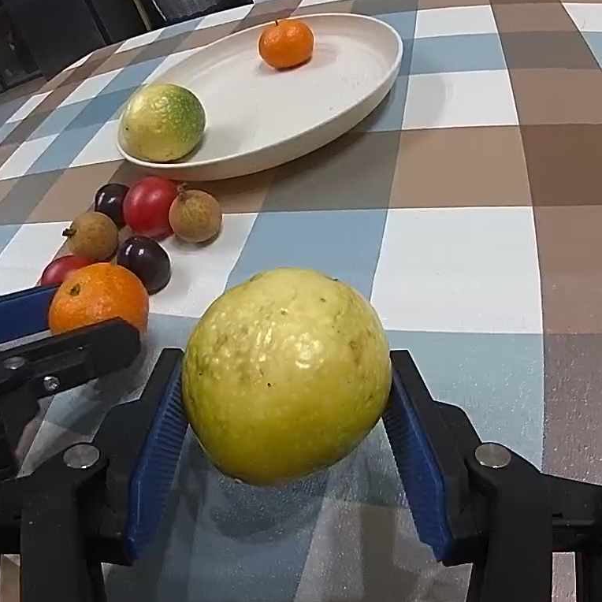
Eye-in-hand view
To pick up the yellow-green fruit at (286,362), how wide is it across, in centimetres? Roughly 4.9 cm
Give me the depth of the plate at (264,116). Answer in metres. Roughly 0.340 m
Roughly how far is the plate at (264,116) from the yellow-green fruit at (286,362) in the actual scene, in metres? Roughly 0.271 m
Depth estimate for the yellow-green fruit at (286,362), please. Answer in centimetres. Roughly 9.7 cm
